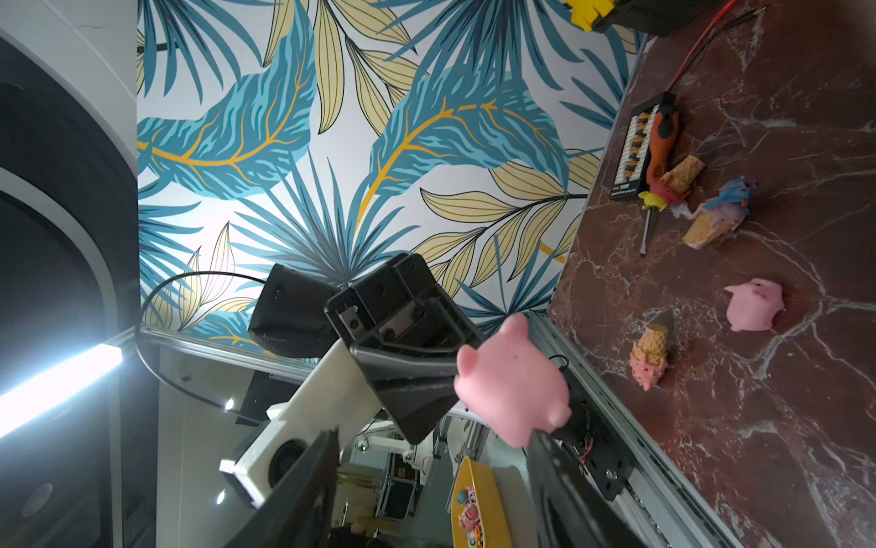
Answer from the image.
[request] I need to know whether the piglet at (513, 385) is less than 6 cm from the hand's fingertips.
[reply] Yes
